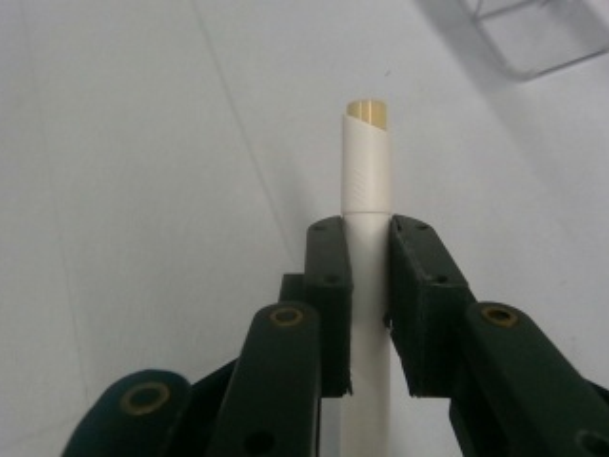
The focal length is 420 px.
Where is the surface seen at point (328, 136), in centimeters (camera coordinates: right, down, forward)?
(1.1, -4.3, 19.4)

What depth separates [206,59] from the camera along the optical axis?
0.218 meters

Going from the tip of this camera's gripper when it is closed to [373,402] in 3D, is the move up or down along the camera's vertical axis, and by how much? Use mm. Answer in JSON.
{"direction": "down", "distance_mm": 33}

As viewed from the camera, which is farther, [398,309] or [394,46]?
[394,46]

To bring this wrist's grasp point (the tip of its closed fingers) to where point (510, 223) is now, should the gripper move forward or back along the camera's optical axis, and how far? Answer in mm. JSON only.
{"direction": "forward", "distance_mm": 58}

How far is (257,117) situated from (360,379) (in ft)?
0.475

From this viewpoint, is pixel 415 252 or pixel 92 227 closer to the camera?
pixel 415 252

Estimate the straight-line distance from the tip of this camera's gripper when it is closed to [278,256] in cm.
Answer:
7.0

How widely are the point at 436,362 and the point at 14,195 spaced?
0.682 feet

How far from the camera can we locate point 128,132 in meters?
0.207

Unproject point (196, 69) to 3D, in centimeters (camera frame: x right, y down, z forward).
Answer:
(-5.5, -8.2, 21.6)

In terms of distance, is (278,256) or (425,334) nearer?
(425,334)

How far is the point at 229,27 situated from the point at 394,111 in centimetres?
10.3

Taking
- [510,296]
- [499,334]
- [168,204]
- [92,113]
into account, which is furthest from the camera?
[92,113]

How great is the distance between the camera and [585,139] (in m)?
0.179

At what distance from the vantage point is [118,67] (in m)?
0.222

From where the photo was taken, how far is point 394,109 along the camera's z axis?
195 mm

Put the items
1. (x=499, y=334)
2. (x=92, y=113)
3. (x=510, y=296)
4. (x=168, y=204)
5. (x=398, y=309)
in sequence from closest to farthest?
(x=499, y=334) < (x=398, y=309) < (x=510, y=296) < (x=168, y=204) < (x=92, y=113)

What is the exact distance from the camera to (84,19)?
0.779 feet

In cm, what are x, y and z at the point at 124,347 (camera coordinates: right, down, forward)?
(-7.2, 4.8, 17.0)

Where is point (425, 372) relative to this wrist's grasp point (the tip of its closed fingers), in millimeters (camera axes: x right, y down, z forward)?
(6, 20, -37)

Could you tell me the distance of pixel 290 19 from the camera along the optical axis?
0.222 m

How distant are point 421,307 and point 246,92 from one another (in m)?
0.165

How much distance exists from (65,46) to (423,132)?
0.647 ft

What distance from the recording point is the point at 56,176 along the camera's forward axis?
0.202 m

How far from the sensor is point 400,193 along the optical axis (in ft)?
0.589

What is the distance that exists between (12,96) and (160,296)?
141mm
